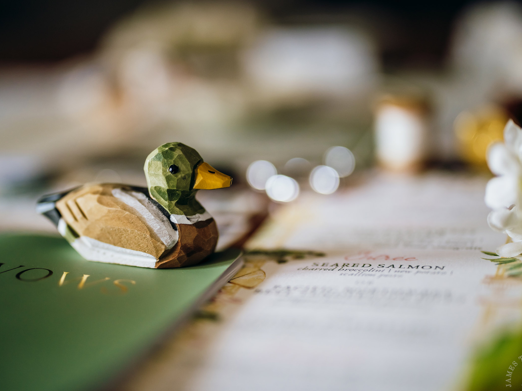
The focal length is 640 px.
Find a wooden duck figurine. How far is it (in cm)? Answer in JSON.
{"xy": [143, 213], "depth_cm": 22.6}
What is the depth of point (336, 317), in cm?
20.1
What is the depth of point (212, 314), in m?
0.208
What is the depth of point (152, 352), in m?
0.188
